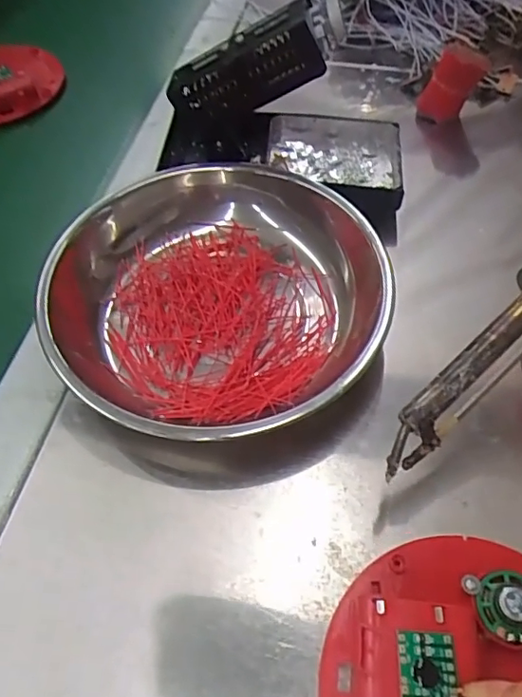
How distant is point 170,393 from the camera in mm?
302

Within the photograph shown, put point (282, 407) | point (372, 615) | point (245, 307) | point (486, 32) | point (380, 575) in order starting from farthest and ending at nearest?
1. point (486, 32)
2. point (245, 307)
3. point (282, 407)
4. point (380, 575)
5. point (372, 615)

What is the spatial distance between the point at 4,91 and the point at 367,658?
466 millimetres

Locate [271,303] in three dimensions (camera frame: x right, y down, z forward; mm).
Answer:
(7, -28, 336)

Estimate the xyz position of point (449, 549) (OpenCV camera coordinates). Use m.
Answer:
(0.087, 0.093, 0.254)

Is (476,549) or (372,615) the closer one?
(372,615)

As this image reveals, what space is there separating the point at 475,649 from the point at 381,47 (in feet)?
1.564

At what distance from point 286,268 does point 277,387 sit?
0.297 ft

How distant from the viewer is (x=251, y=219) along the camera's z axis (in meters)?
0.358

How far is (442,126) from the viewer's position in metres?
0.437

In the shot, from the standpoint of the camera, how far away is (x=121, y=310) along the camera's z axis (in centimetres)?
33.5

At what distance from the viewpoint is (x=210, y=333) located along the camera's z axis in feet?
1.043

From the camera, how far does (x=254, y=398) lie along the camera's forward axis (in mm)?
295

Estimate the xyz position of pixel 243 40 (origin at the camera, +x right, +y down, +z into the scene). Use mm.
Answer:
(-10, -183, 326)

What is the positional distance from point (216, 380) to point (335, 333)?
0.075m

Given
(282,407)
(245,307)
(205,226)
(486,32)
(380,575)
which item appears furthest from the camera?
(486,32)

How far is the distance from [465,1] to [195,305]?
37.5 cm

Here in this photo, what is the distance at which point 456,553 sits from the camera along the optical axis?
0.253 m

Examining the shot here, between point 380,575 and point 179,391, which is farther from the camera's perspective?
point 179,391

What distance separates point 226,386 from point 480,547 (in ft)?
0.485

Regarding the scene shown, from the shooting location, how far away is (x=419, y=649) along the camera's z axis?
215 mm

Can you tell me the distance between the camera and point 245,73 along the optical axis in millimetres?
327

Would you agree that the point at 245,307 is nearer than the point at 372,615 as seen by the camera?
No
